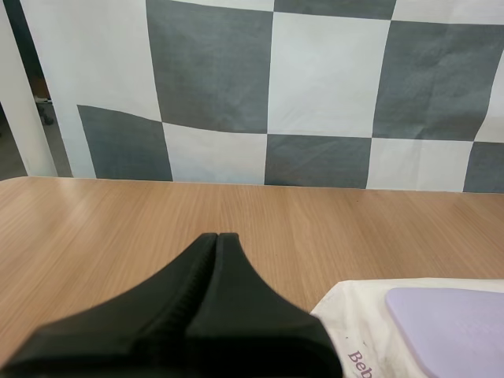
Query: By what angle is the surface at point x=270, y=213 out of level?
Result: 0 degrees
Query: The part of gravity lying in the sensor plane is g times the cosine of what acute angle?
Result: 31 degrees
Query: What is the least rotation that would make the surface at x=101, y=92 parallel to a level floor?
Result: 88 degrees
